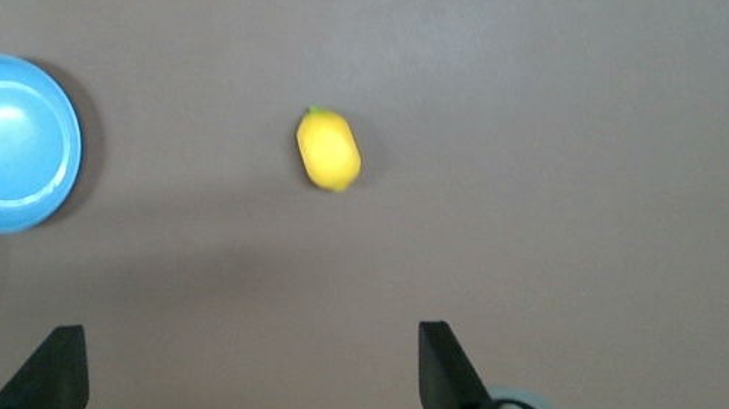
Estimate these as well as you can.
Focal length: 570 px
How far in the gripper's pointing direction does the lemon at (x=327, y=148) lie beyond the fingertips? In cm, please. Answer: 40.4 centimetres along the approach axis.
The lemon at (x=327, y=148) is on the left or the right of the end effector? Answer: It's right for the lemon at (x=327, y=148).
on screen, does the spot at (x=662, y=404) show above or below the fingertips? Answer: In the photo, the spot at (x=662, y=404) is below the fingertips.
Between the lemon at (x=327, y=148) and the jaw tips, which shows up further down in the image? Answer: The jaw tips are further down in the image.
